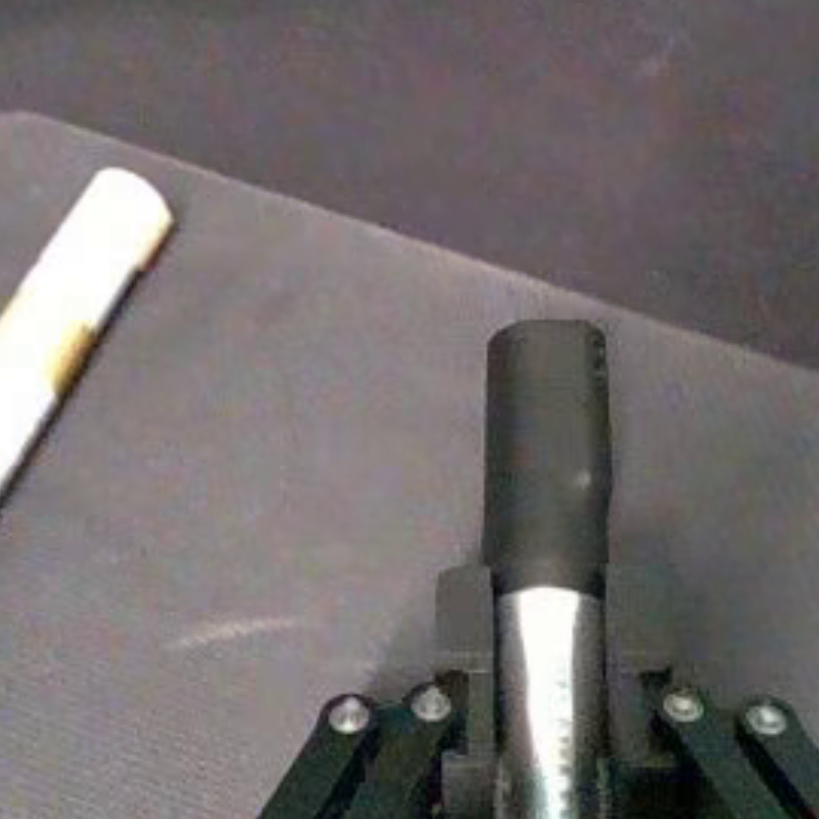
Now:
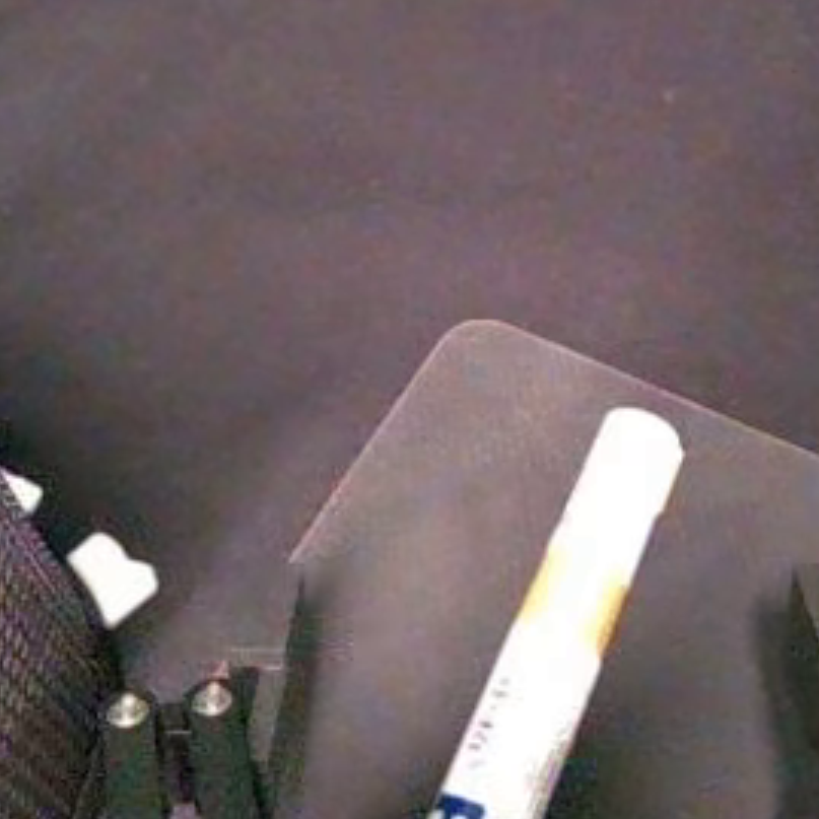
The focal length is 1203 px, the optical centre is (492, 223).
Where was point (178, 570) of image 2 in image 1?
out of view
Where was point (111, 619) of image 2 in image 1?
out of view
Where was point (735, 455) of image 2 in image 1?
[231, 211]
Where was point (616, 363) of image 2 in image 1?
[135, 141]
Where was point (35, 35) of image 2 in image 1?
out of view
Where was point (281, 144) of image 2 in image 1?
out of view
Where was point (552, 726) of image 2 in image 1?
out of view
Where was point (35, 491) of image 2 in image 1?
out of view
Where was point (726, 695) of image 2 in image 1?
[180, 405]
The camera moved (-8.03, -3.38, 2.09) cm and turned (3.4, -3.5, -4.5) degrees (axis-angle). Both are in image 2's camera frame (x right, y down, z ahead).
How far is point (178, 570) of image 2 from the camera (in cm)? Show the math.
Same point in image 1: out of view, so can't triangulate
Estimated depth ≈ 20.2 cm
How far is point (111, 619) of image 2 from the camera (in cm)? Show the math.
Same point in image 1: out of view, so can't triangulate
Estimated depth ≈ 19.5 cm
